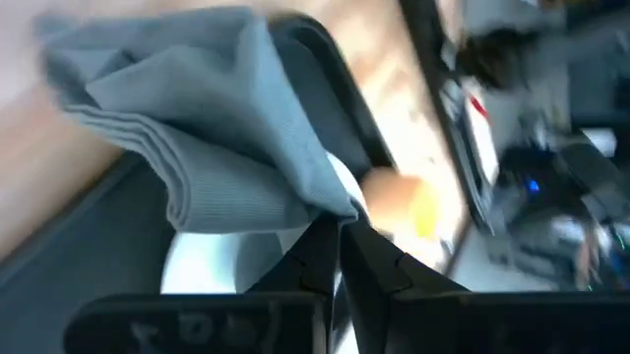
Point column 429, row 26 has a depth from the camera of 0.473 m.
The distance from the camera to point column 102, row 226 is 0.231 m.
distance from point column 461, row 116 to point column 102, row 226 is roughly 0.587 m
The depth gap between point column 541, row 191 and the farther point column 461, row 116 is 0.290 m.
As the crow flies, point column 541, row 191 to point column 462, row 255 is 0.437 m.
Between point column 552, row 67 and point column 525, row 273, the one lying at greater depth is point column 525, row 273.
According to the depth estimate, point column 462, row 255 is 0.706 m from the camera.
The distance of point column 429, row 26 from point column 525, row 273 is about 3.811 m.
